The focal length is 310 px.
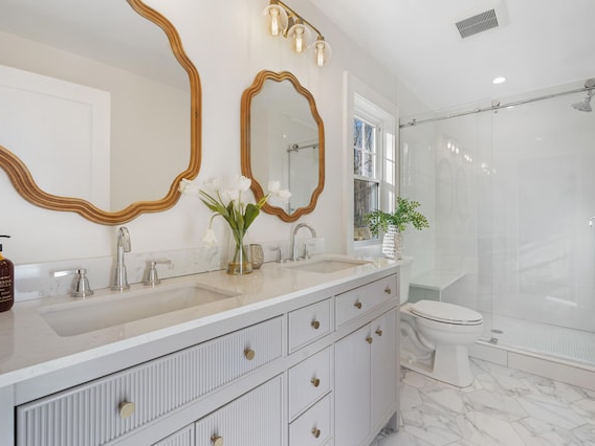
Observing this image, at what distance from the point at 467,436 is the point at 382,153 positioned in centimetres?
216

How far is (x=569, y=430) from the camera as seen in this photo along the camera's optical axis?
165 centimetres

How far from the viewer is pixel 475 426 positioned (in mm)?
1689

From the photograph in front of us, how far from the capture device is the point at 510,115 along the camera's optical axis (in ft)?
9.78

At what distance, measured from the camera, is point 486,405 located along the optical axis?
189 centimetres

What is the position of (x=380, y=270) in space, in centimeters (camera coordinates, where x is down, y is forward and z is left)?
(23, 144, -40)

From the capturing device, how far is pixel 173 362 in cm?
69

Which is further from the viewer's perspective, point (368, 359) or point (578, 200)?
point (578, 200)

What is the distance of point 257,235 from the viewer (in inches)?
62.2

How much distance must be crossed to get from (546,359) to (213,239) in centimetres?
262

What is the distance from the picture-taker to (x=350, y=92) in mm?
2221

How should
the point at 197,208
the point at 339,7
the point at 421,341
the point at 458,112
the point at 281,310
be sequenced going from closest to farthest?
the point at 281,310 < the point at 197,208 < the point at 339,7 < the point at 421,341 < the point at 458,112

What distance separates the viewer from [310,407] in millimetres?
1072

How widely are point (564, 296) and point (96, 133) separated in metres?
3.86

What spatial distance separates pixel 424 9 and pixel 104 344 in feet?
7.97

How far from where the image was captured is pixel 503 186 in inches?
122

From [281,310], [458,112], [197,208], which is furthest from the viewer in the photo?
[458,112]

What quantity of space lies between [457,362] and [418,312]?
42 centimetres

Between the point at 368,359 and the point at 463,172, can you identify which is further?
the point at 463,172

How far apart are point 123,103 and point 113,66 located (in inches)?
4.9

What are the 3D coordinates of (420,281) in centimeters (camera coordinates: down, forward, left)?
(56, 291, -119)

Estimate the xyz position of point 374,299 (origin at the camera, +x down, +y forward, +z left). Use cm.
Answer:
(37, 144, -37)

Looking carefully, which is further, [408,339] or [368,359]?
[408,339]
